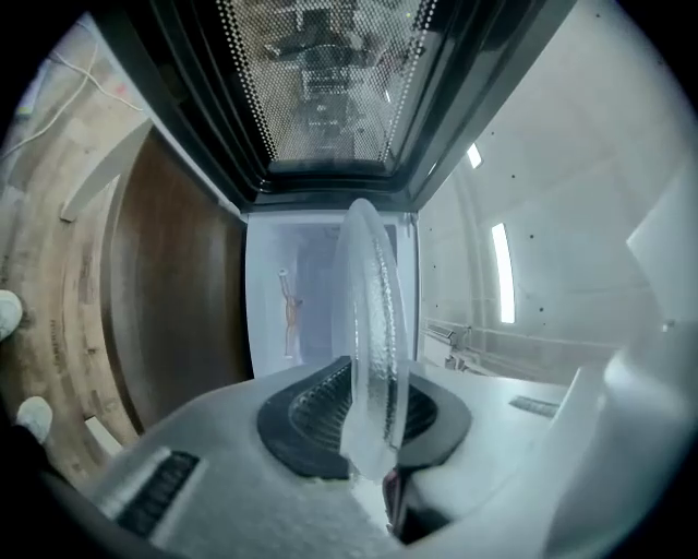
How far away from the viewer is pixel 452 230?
3.45m

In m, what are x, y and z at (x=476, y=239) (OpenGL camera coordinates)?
(2.450, 0.743, -2.780)

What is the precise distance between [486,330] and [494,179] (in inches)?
109.66

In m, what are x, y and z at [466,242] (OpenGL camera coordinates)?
(2.402, 0.722, -3.043)

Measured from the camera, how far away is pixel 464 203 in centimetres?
302.0

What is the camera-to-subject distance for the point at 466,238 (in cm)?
303.3

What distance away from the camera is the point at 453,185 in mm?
3248

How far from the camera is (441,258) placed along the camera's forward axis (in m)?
3.88

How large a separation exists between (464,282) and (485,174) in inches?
88.57

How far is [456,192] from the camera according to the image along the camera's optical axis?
10.478ft

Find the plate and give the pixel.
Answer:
(375, 326)

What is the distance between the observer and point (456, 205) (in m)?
3.25

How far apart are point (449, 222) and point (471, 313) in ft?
7.08

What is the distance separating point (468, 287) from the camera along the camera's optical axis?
297.0 centimetres
